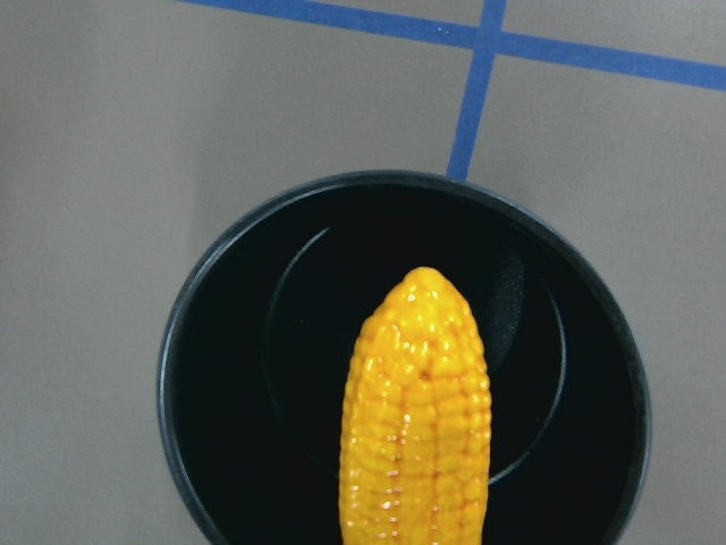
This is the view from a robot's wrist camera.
- the spot at pixel x=605, y=125 depth value (centimetres): 24
- distance between the spot at pixel x=703, y=133 and the spot at pixel x=121, y=354 (centimetres): 31
- the spot at pixel x=588, y=101 distance from viewpoint (centimetres): 24
- the spot at pixel x=588, y=100 depth estimate (centimetres): 24
